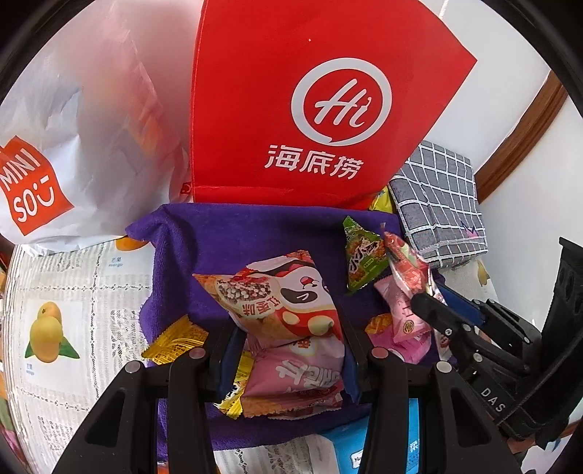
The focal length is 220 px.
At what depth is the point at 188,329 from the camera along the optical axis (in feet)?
0.50

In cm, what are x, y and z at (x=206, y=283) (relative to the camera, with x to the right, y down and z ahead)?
(-3.4, 1.3, 9.0)

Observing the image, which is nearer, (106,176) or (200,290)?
(106,176)

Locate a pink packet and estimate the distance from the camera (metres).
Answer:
[302,379], 0.080 metres

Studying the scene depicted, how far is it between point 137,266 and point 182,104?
0.620 feet

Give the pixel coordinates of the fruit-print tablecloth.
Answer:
[65, 291]

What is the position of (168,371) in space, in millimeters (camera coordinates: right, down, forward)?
(-46, 46, 69)

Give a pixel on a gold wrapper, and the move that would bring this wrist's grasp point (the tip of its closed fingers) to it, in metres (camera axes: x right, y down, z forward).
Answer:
(175, 343), offset (-0.074, 0.025, -0.004)

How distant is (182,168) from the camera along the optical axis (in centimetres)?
21.9

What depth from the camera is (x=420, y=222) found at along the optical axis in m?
0.26

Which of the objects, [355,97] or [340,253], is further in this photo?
[340,253]

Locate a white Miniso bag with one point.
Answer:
[73, 153]

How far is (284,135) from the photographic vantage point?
0.16 metres

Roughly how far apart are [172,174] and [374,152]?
0.21 m

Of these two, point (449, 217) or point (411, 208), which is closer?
point (411, 208)

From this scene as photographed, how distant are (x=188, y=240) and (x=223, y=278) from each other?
0.12 metres

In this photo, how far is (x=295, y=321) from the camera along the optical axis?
85 mm

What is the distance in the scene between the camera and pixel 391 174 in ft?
0.76

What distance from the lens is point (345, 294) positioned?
23.5 centimetres

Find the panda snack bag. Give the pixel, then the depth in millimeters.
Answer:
(280, 302), 91 millimeters

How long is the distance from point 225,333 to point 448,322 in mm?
136

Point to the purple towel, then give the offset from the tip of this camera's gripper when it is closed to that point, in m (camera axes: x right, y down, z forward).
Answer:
[218, 233], offset (-0.069, -0.054, 0.086)

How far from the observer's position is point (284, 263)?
12.2 cm
